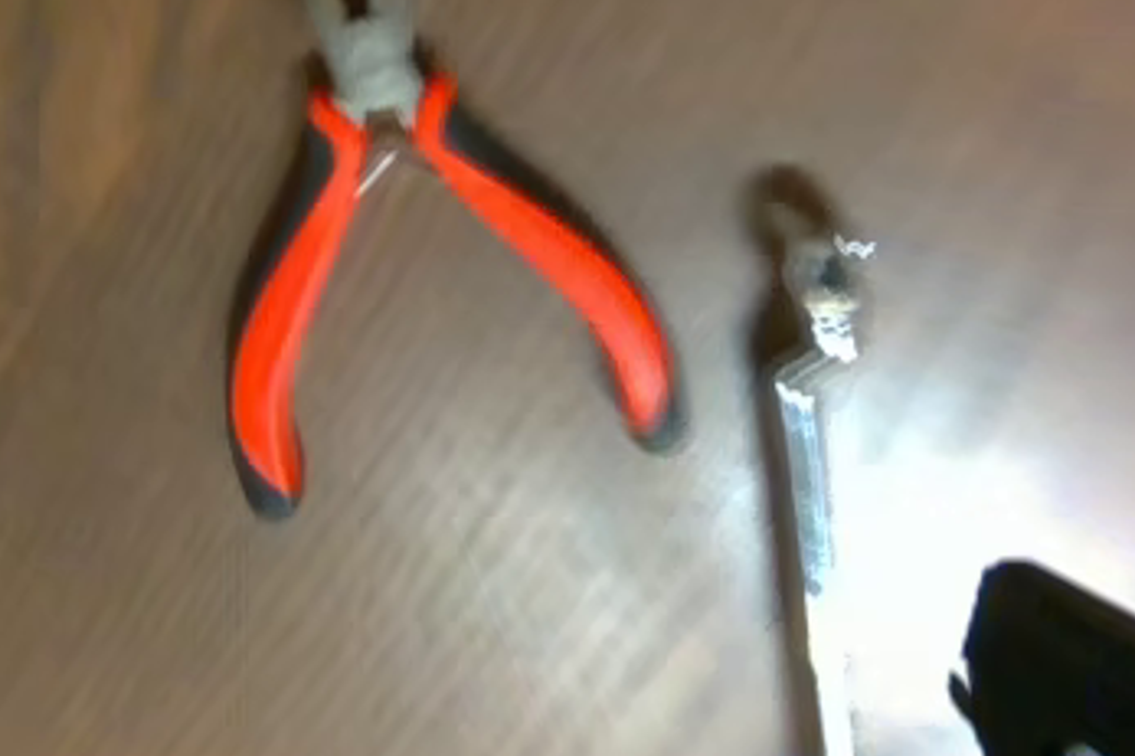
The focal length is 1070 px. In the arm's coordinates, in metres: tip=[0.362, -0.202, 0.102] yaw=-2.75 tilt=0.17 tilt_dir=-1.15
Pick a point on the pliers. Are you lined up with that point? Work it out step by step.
Pliers: at (387, 93)
Spot straight below the gripper: (454, 301)
Gap right in the picture ≈ -0.012 m
Gap up in the picture ≈ 0.040 m
Picture right, in the arm's axes = (cos(yaw), sin(yaw)) = (cos(-2.75), sin(-2.75)) = (-0.924, -0.382)
Picture up, in the arm's axes = (-sin(yaw), cos(yaw)) = (0.382, -0.924)
Move = gap right × picture right + gap up × picture up = -0.012 × (-0.924, -0.382) + 0.040 × (0.382, -0.924) = (0.026, -0.032) m
New position = tip + move = (0.362, -0.202) + (0.026, -0.032) = (0.388, -0.234) m
Distance to move = √(0.026² + (-0.032)²) = 0.041 m
Lined up (within 0.02 m)? 0.041 ≥ 0.02, so no
